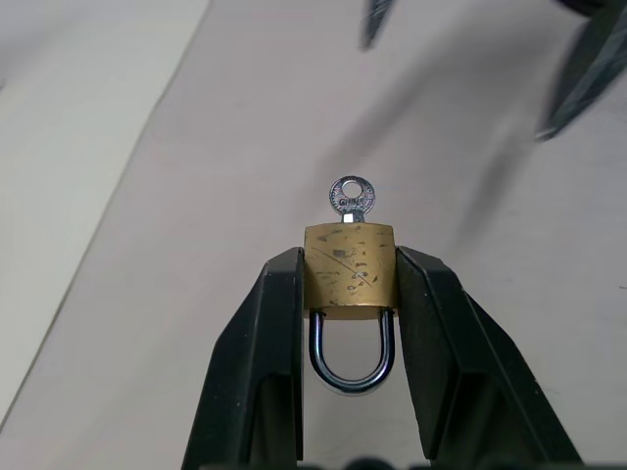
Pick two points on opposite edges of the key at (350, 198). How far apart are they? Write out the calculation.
True size ≈ 1.2 cm
Edges: (329, 198), (374, 198)
Size in pixels = 374 - 329 = 45 px
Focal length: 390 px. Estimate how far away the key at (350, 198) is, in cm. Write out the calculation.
Distance = focal length × true size / size in pixels = 390 × 1.2 / 45 = 10.4 cm
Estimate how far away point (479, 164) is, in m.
0.21
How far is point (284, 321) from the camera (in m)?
0.07
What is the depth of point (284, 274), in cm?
8.1
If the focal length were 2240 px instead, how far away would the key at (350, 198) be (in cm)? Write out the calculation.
Distance = focal length × true size / size in pixels = 2240 × 1.2 / 45 = 59.7 cm
